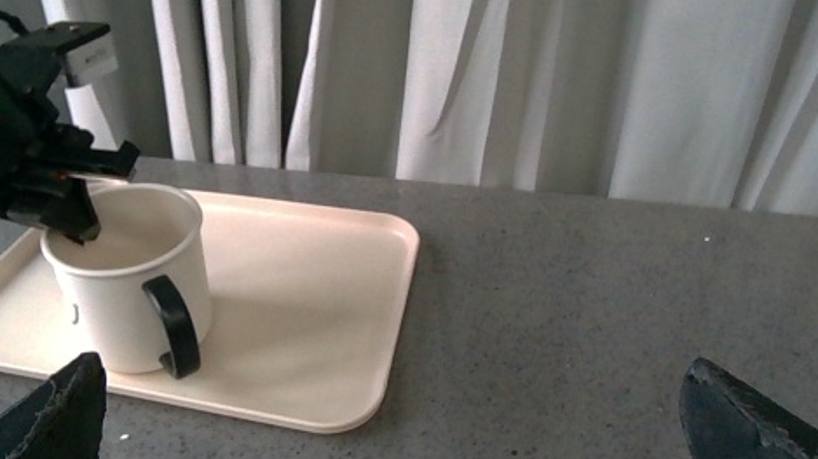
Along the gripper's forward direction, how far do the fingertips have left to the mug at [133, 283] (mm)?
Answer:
238 millimetres
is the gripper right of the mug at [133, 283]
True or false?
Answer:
true
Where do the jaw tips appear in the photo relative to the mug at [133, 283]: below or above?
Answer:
below
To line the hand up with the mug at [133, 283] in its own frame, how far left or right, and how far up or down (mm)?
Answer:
left: 121 millimetres; down: 152 millimetres
